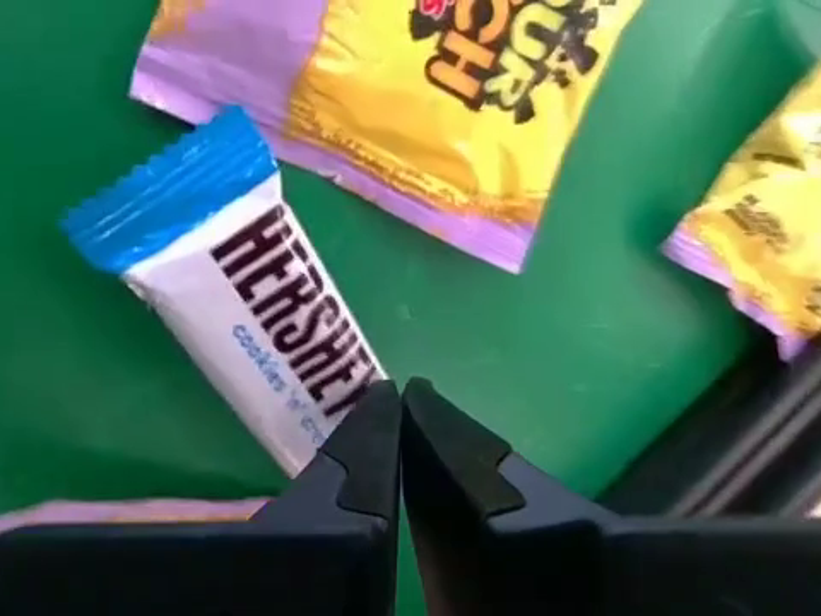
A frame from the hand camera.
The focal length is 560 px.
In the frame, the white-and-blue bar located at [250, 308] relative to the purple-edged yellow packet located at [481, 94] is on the left.
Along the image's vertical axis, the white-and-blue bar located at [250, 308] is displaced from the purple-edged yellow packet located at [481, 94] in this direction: down.
